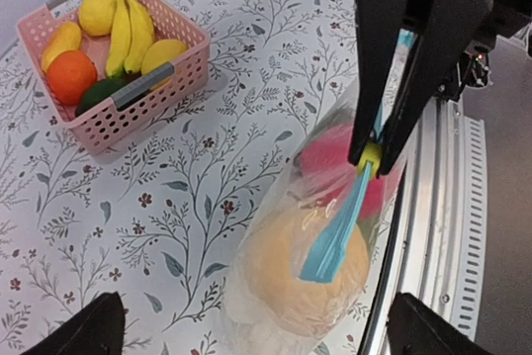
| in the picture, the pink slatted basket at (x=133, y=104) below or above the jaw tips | Above. |
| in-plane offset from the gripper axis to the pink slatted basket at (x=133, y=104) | 14.6 cm left; 3.5 cm down. |
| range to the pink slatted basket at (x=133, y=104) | 38.4 cm. |
